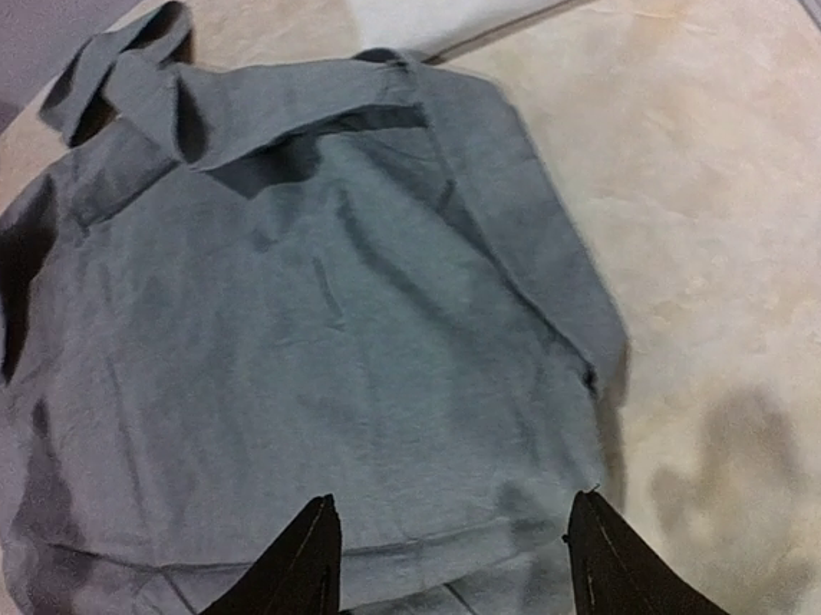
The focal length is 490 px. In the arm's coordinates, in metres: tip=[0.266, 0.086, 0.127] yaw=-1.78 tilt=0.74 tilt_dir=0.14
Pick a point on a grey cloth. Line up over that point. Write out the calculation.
Grey cloth: pixel (300, 281)
Going straight down, the gripper lands at: (529, 456)
Offset right in the picture ~ -0.119 m
Offset up in the picture ~ 0.086 m
Picture right, in the arm's axes = (cos(yaw), sin(yaw)) = (cos(-1.78), sin(-1.78)) = (-0.208, -0.978)
Picture up, in the arm's axes = (-sin(yaw), cos(yaw)) = (0.978, -0.208)
Move = offset right * picture right + offset up * picture up = -0.119 * (-0.208, -0.978) + 0.086 * (0.978, -0.208) = (0.109, 0.098) m
New position = tip + move = (0.266, 0.086) + (0.109, 0.098) = (0.375, 0.184) m
Length of the move = sqrt(0.109**2 + 0.098**2) = 0.147 m
Lined up already (within 0.02 m)? 0.147 >= 0.02, so no
